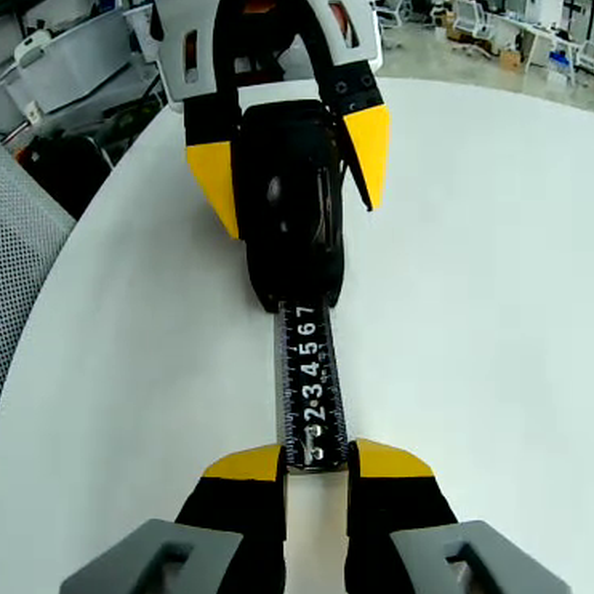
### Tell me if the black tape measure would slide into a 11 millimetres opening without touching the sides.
No.

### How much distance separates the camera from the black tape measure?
111 millimetres.

